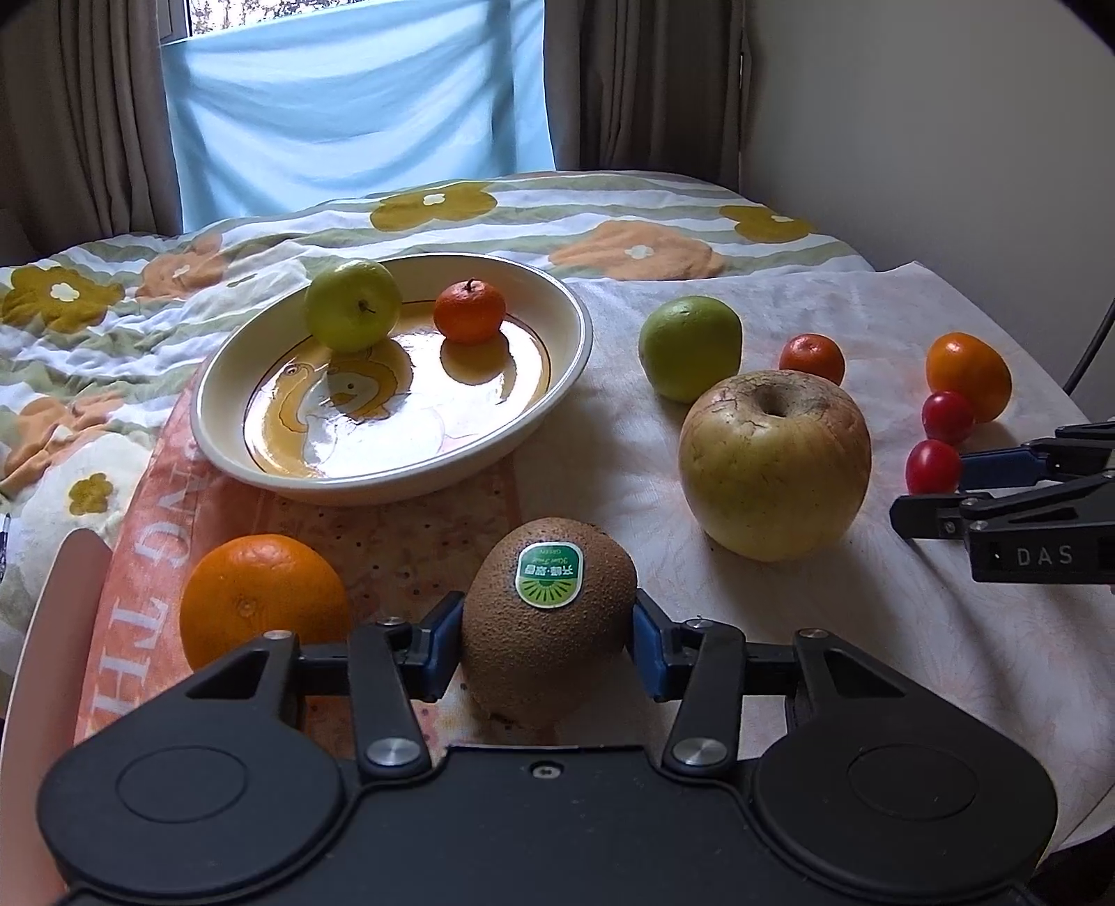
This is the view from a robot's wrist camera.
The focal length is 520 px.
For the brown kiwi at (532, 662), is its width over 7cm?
no
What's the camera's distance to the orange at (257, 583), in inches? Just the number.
5.2
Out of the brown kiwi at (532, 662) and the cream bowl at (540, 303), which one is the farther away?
cream bowl
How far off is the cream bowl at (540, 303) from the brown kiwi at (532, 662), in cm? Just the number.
20.7
